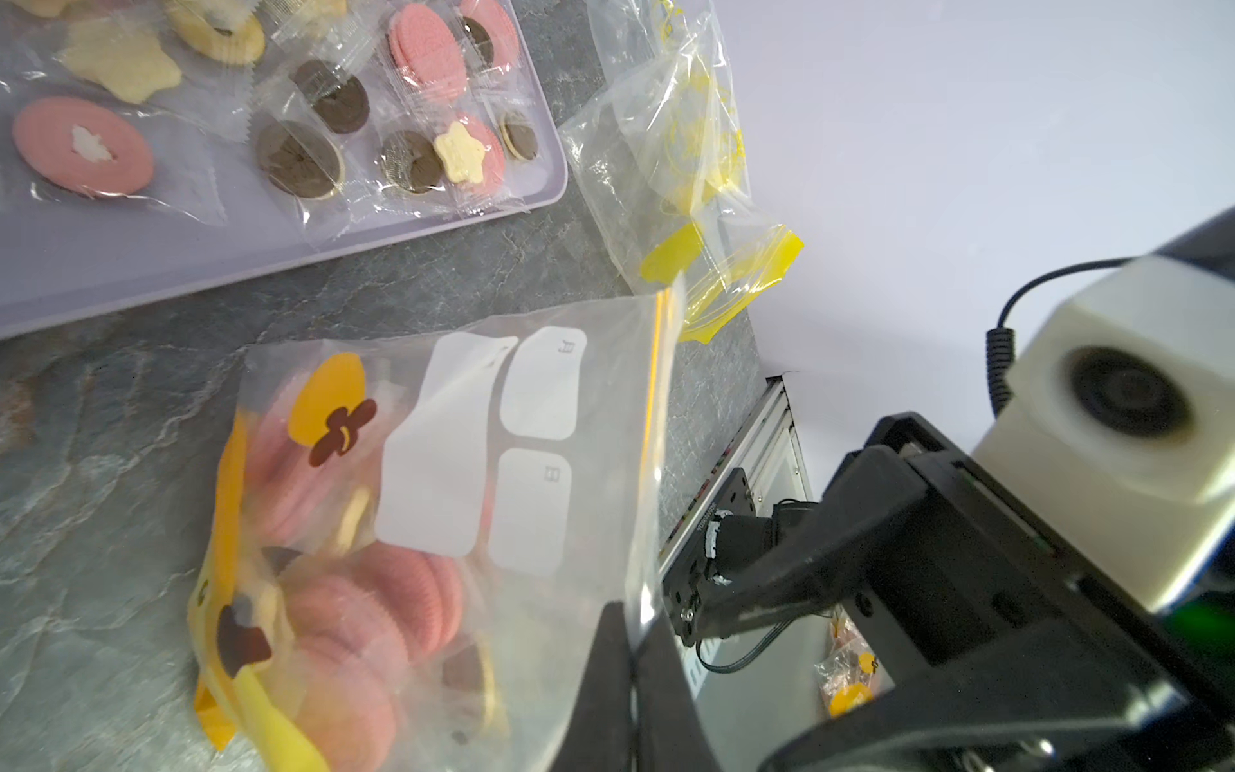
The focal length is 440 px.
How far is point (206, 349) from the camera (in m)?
0.18
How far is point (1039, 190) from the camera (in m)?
0.46
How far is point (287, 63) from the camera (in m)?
0.19
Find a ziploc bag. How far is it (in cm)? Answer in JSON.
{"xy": [653, 137], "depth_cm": 32.3}
